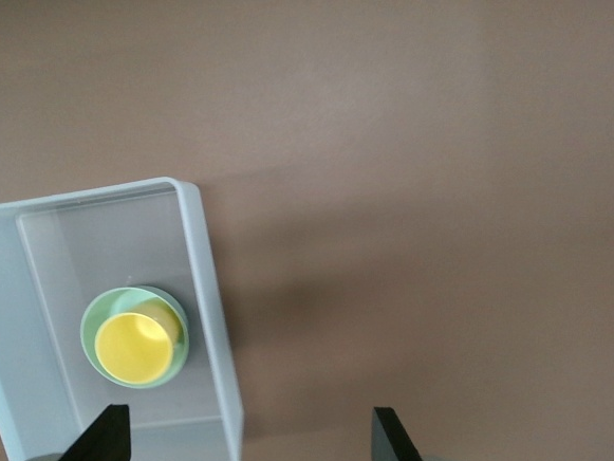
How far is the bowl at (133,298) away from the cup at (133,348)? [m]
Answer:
0.065m or so.
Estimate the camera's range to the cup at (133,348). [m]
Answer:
I'd say 0.429m.
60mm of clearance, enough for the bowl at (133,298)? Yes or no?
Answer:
No.
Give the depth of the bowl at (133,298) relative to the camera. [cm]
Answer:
47.1cm from the camera.
